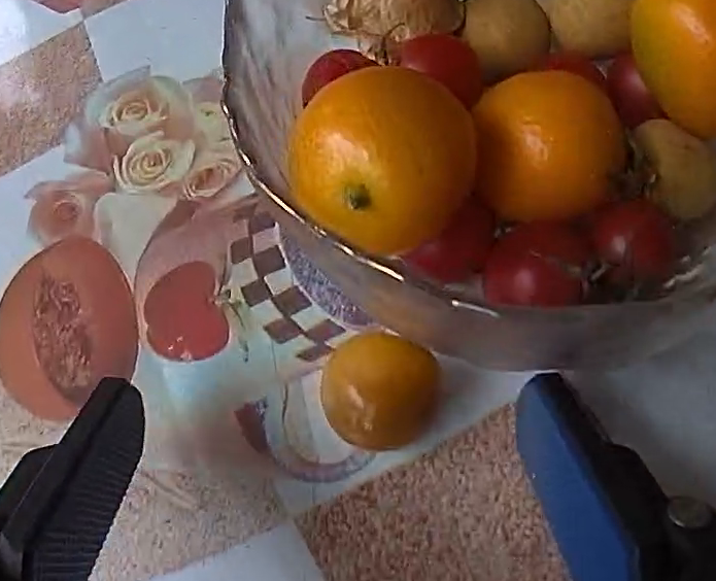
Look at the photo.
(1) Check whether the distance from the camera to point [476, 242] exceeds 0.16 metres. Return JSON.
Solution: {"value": false}
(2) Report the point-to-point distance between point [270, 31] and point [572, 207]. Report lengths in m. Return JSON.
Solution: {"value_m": 0.071}
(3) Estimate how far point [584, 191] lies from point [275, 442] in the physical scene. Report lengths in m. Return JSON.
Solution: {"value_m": 0.079}
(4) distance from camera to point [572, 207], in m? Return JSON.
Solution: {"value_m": 0.115}
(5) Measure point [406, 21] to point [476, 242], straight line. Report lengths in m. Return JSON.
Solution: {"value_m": 0.053}
